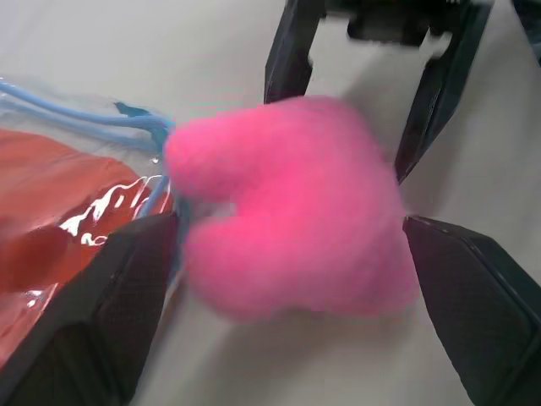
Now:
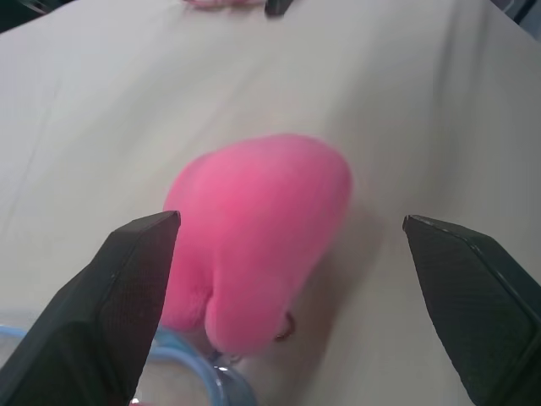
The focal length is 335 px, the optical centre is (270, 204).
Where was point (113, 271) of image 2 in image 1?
on the gripper
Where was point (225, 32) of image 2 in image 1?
out of view
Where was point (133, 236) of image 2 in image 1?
on the gripper
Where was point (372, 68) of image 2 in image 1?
out of view
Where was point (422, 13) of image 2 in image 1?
out of view
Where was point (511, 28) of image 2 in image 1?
out of view
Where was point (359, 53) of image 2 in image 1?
out of view
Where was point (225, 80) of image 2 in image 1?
out of view
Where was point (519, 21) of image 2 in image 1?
out of view
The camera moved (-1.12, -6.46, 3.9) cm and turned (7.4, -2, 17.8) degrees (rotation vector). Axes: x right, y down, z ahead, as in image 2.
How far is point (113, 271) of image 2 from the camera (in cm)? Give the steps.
In image 1: it moves with the camera, so can't triangulate
Estimated depth: about 6.4 cm
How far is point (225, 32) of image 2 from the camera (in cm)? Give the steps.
In image 1: out of view, so can't triangulate
Estimated depth: about 38.3 cm
